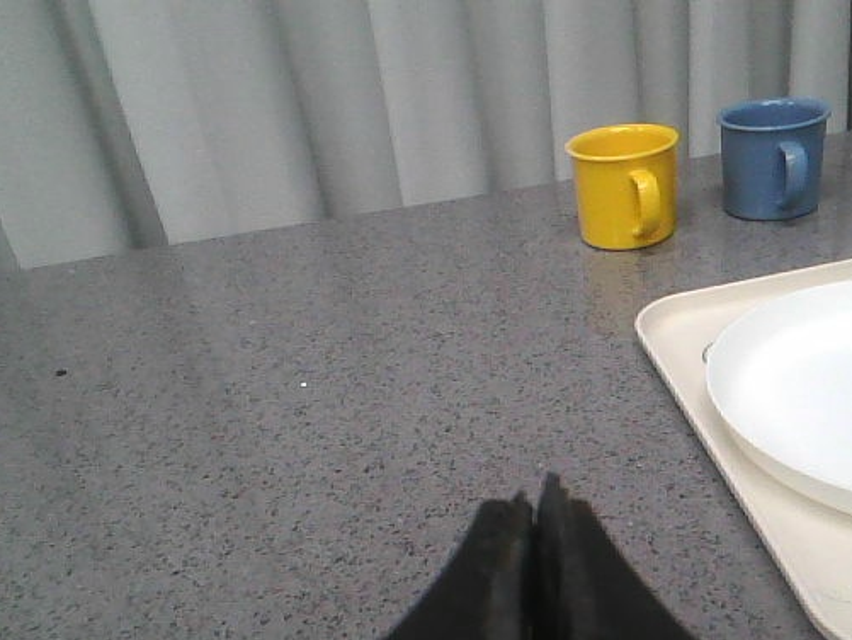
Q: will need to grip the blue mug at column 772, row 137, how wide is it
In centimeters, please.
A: 7 cm
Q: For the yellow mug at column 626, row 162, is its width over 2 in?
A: yes
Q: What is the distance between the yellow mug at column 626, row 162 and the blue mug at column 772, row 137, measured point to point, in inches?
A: 4 in
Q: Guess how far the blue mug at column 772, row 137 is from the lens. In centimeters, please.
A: 56 cm
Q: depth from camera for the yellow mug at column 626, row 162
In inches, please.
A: 21 in
